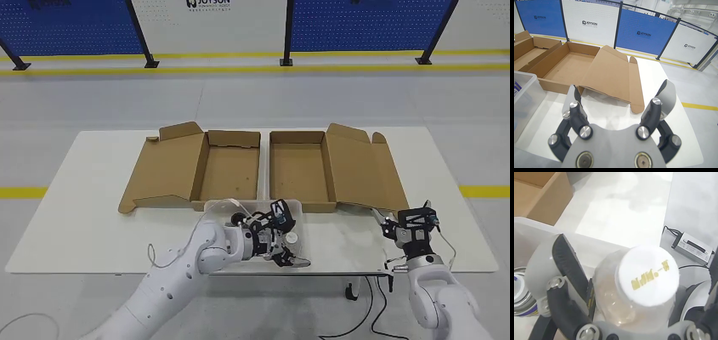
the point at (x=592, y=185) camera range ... 32cm
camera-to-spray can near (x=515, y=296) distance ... 13cm
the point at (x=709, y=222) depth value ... 109cm
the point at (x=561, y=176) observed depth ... 24cm
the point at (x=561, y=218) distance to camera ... 29cm
